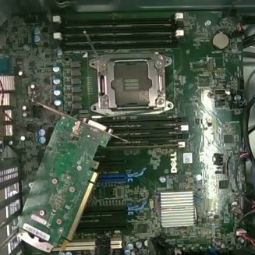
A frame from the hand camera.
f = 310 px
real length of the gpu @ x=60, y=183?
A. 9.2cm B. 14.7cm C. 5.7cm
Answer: B
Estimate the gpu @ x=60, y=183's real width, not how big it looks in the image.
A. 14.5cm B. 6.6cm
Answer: B
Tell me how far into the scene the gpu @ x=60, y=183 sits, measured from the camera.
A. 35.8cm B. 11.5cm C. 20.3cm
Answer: A
